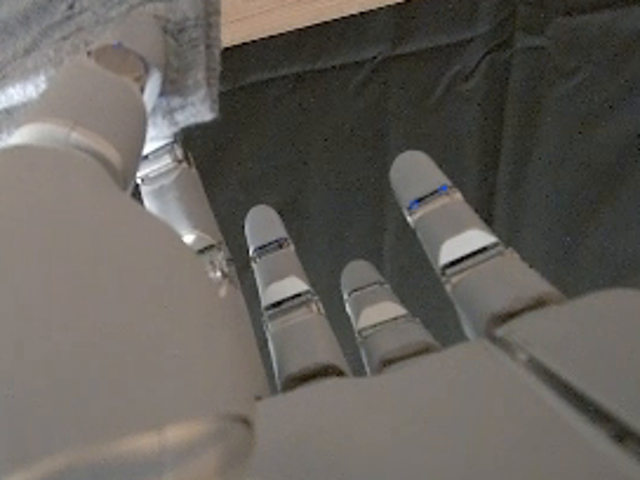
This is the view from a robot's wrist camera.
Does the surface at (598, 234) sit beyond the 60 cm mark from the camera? no
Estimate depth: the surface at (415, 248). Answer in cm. 54.8 cm
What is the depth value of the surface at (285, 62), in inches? 24.9 in
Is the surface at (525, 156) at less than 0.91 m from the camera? yes
